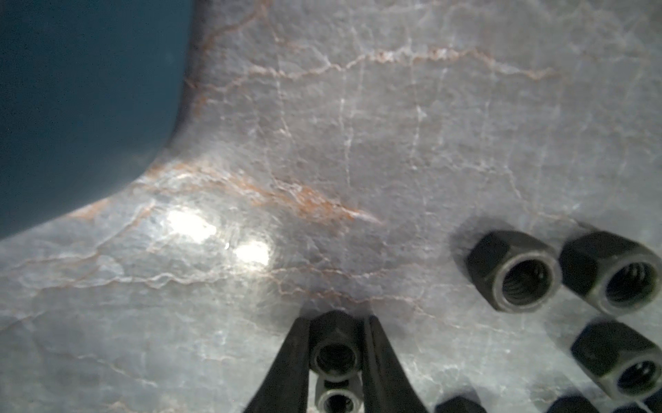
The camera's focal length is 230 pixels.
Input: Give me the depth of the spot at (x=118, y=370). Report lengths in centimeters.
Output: 10.1 centimeters, roughly.
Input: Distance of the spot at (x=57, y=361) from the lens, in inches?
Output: About 3.9 inches from the camera.
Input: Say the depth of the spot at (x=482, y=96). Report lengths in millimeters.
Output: It's roughly 73 millimeters from the lens.
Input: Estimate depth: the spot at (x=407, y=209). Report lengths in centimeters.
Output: I'd say 8.2 centimeters.
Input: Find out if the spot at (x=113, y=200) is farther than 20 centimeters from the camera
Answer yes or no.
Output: No.
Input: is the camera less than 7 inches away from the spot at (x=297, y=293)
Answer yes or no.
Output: Yes.
